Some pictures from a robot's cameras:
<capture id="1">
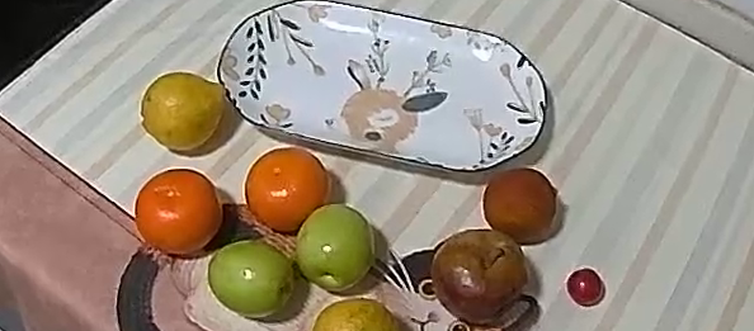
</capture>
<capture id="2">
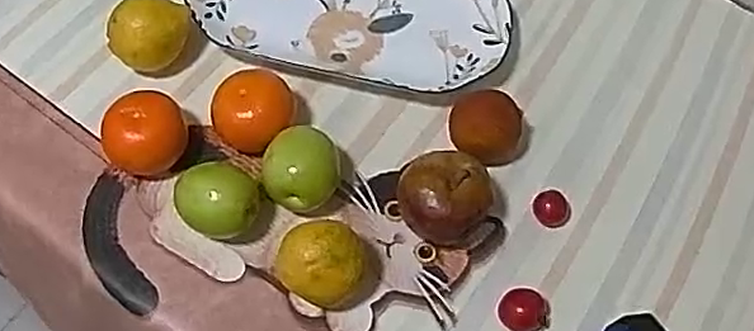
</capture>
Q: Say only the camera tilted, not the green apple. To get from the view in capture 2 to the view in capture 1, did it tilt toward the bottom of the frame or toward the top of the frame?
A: Toward the top of the frame.
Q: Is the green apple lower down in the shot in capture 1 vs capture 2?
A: Yes.
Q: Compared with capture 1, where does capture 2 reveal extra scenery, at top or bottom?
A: Bottom.
